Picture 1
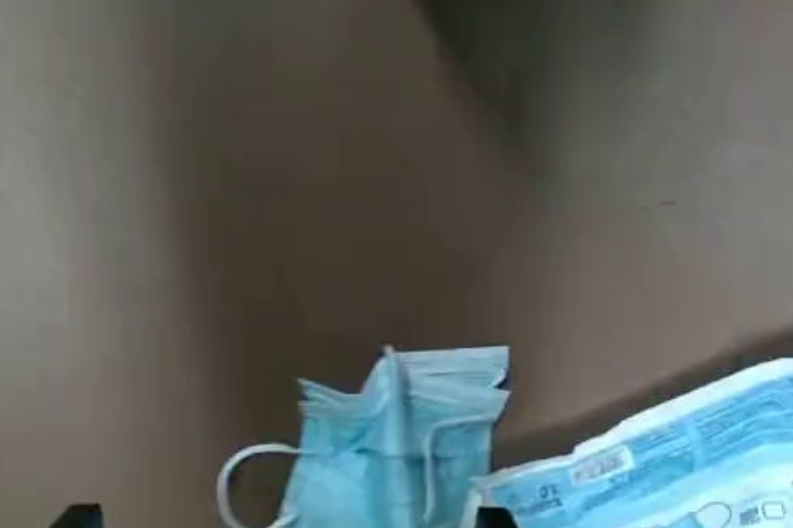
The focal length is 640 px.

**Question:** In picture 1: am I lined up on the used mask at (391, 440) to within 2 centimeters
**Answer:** No.

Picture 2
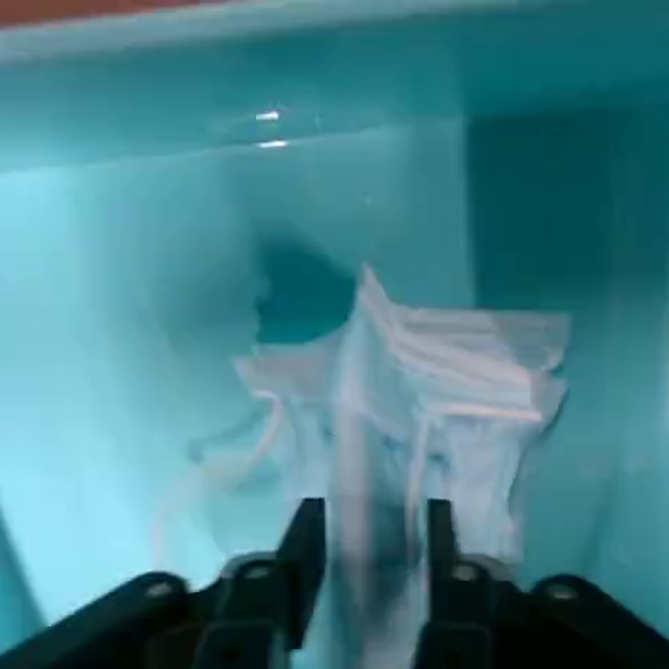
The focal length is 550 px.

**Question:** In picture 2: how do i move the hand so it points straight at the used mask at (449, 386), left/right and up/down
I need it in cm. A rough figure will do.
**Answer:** 2 centimeters to the right, then 4 centimeters up.

